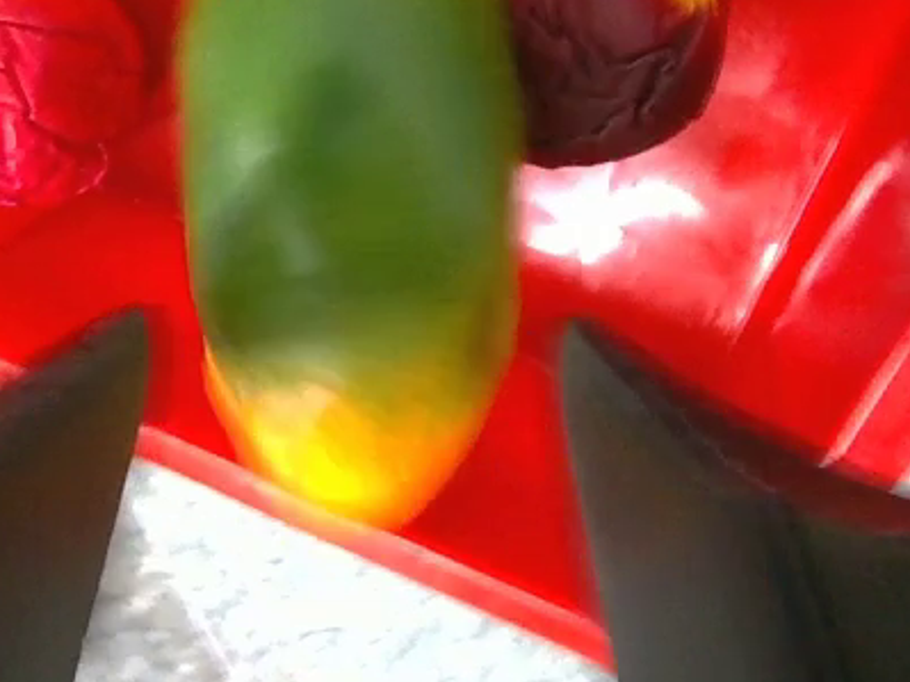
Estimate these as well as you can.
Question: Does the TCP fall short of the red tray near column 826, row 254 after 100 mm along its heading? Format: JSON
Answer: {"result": false}

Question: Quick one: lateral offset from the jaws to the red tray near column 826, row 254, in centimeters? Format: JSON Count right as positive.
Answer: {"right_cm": 10.7}

